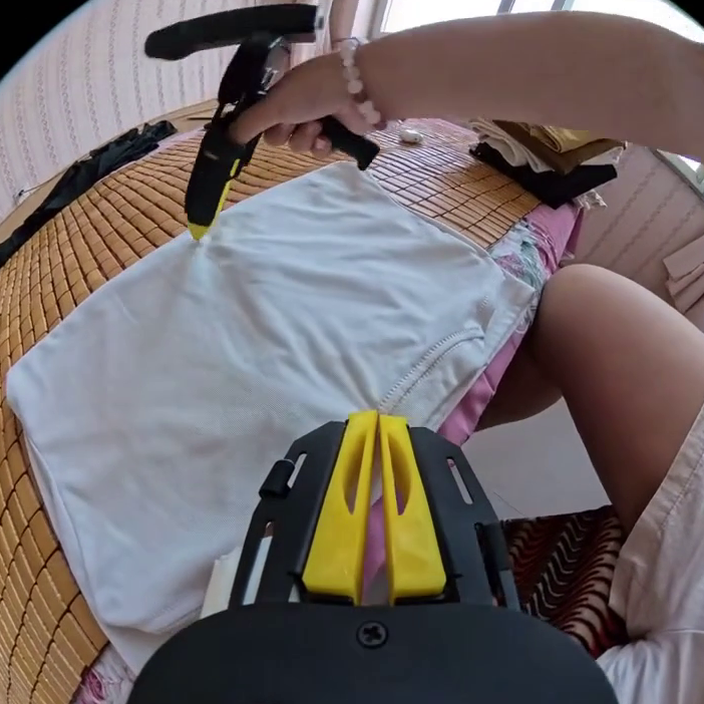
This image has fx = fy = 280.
Q: farther from camera: pixel <280, 512> or pixel <505, 449>?
1) pixel <280, 512>
2) pixel <505, 449>
A: 2) pixel <505, 449>
Q: farther from camera: pixel <155, 323> or pixel <427, 442>?
1) pixel <155, 323>
2) pixel <427, 442>
A: 1) pixel <155, 323>
Q: farther from camera: pixel <385, 306> or pixel <187, 361>?
1) pixel <385, 306>
2) pixel <187, 361>
A: 1) pixel <385, 306>
Q: does the camera sit more than 10 cm from pixel <603, 416>
1) No
2) Yes
A: 2) Yes
